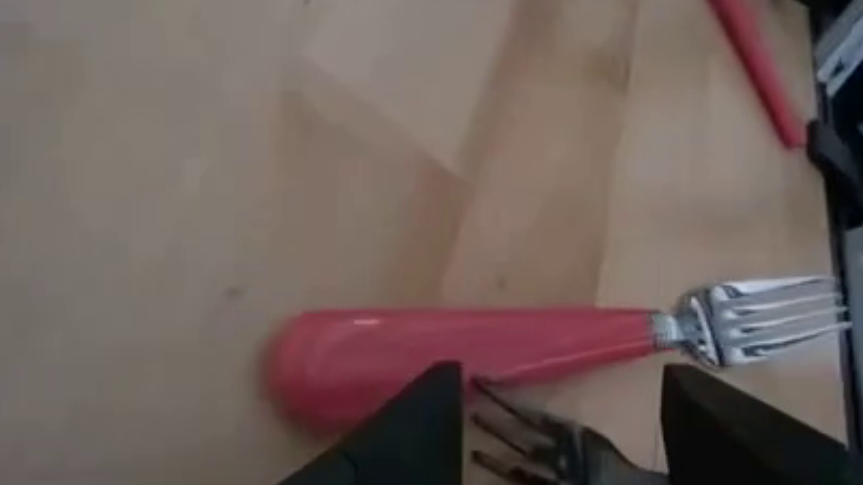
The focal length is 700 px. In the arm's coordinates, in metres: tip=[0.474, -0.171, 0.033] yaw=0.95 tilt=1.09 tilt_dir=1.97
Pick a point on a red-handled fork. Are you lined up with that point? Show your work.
Red-handled fork: pixel (531, 337)
Where the gripper would land, going straight down: (421, 444)
Gap right in the picture ≈ 0.020 m
Gap up in the picture ≈ 0.027 m
Picture right, in the arm's axes = (cos(yaw), sin(yaw)) = (cos(0.95), sin(0.95)) = (0.582, 0.813)
Picture up, in the arm's axes = (-sin(yaw), cos(yaw)) = (-0.813, 0.582)
Move = gap right × picture right + gap up × picture up = 0.020 × (0.582, 0.813) + 0.027 × (-0.813, 0.582) = (-0.010, 0.032) m
Goal = tip + move = (0.474, -0.171) + (-0.010, 0.032) = (0.464, -0.139) m
Length of the move = √((-0.010)² + 0.032²) = 0.034 m
Lined up (within 0.02 m)? 0.034 ≥ 0.02, so no
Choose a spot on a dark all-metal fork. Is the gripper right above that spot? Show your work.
Dark all-metal fork: pixel (542, 475)
Where the gripper would land, going straight down: (421, 444)
Gap right in the picture ≈ 0.029 m
Gap up in the picture ≈ -0.001 m
Picture right, in the arm's axes = (cos(yaw), sin(yaw)) = (cos(0.95), sin(0.95)) = (0.582, 0.813)
Picture up, in the arm's axes = (-sin(yaw), cos(yaw)) = (-0.813, 0.582)
Move = gap right × picture right + gap up × picture up = 0.029 × (0.582, 0.813) + (-0.001) × (-0.813, 0.582) = (0.018, 0.023) m
Goal = tip + move = (0.474, -0.171) + (0.018, 0.023) = (0.492, -0.148) m
Length of the move = √(0.018² + 0.023²) = 0.029 m
Lined up (within 0.02 m)? 0.029 ≥ 0.02, so no
